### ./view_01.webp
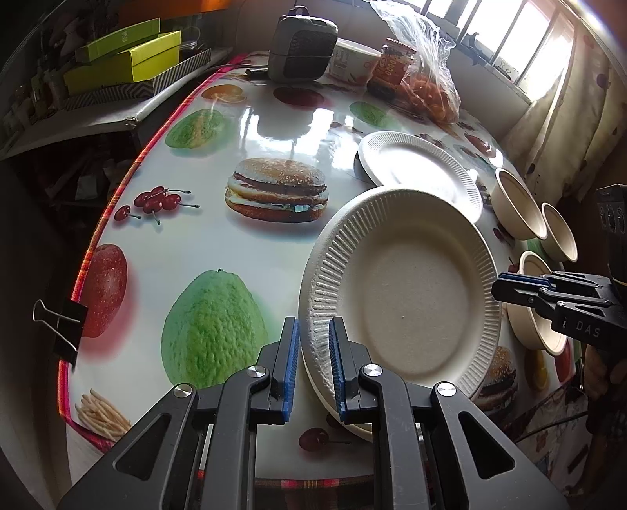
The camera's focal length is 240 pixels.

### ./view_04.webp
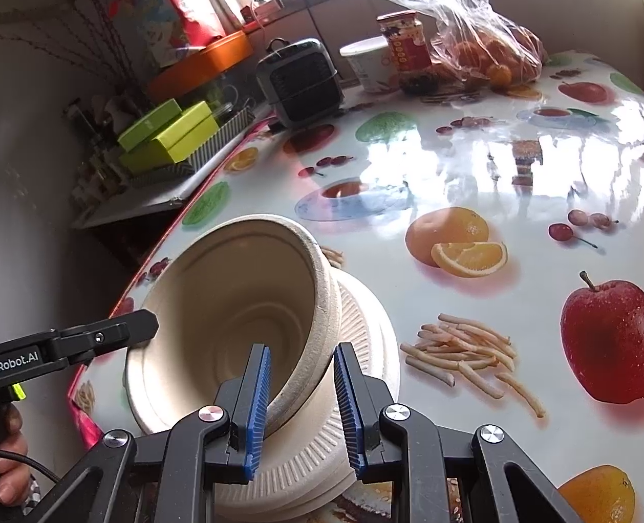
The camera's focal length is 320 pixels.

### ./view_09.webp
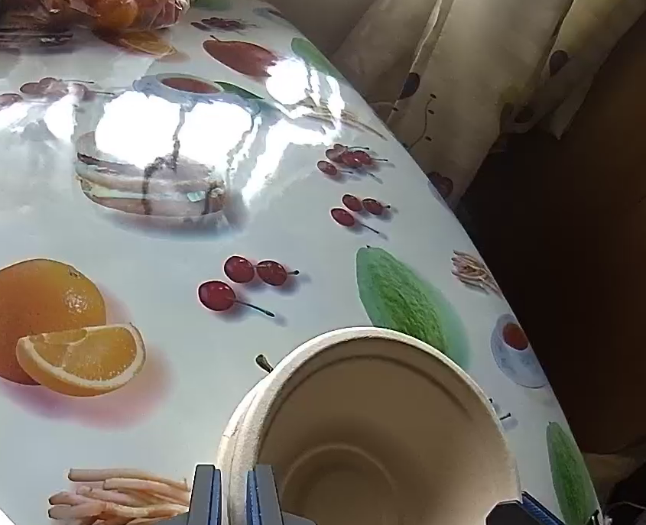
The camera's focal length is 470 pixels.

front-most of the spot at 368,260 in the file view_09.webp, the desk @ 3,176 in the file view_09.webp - the desk @ 3,176 in the file view_09.webp
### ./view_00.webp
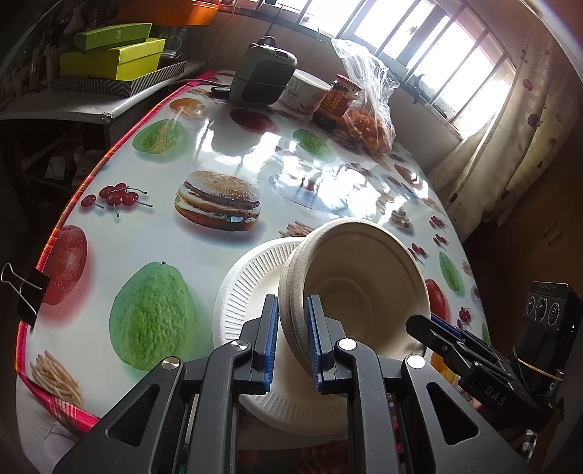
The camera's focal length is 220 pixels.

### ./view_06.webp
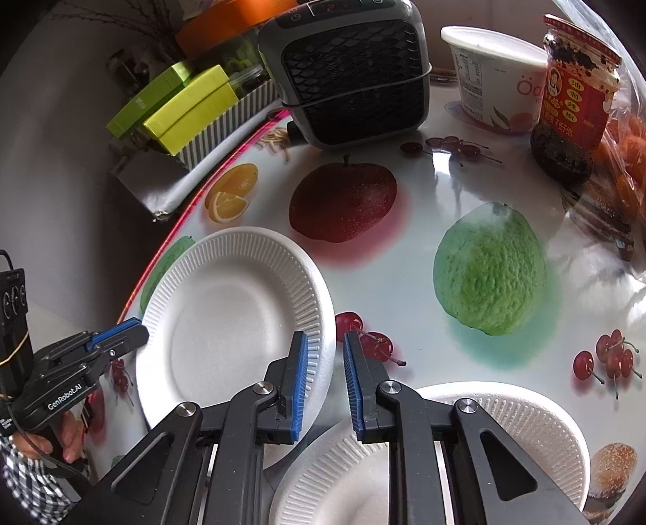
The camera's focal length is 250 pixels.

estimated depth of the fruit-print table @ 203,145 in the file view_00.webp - 10.6 inches
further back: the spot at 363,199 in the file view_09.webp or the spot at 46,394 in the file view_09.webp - the spot at 363,199 in the file view_09.webp
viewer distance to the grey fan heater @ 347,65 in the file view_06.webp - 5.2 inches
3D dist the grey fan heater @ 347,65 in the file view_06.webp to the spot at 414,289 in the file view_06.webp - 6.0 inches
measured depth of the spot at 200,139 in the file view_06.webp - 11.9 inches
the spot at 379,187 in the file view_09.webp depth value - 15.8 inches
